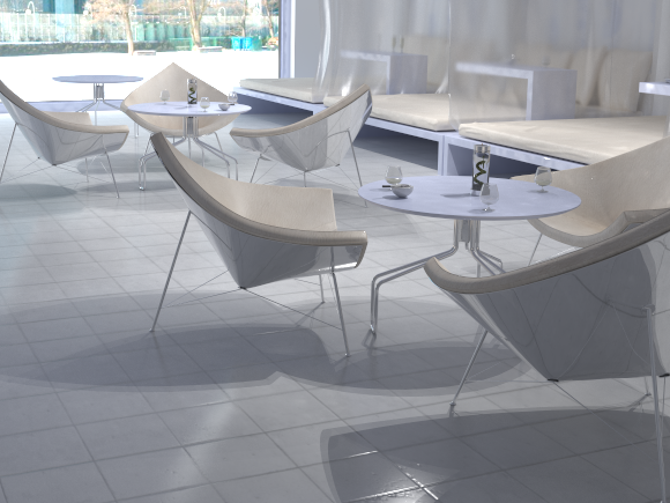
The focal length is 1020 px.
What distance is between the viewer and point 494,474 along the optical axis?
9.19ft

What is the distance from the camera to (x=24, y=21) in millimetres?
12400

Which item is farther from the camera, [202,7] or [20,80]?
[202,7]

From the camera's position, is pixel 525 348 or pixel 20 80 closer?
pixel 525 348

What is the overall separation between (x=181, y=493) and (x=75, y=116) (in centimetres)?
473

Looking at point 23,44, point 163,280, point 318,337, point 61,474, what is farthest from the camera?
point 23,44

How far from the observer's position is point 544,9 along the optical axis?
757cm

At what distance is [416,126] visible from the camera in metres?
7.92

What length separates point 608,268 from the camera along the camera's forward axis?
2.58 metres

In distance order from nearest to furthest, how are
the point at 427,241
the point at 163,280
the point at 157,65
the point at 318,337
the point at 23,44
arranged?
the point at 318,337
the point at 163,280
the point at 427,241
the point at 23,44
the point at 157,65

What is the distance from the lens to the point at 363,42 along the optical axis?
30.9ft

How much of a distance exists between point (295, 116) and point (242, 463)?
28.4 ft

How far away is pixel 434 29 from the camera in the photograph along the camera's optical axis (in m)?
9.70

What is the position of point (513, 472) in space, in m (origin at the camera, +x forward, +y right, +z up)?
(2.82, 0.48, -0.59)

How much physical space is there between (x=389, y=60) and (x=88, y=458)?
7.23 meters

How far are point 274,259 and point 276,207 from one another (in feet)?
2.30

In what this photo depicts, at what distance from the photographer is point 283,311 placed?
417 centimetres

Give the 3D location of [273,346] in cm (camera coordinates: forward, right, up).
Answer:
(376, -23, -34)

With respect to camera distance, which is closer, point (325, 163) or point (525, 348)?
point (525, 348)

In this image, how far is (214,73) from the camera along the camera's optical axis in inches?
537

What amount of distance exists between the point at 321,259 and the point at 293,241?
16 cm

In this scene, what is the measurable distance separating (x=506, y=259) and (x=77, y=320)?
2167mm

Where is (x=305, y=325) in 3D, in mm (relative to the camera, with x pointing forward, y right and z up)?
(4004, -115, -285)
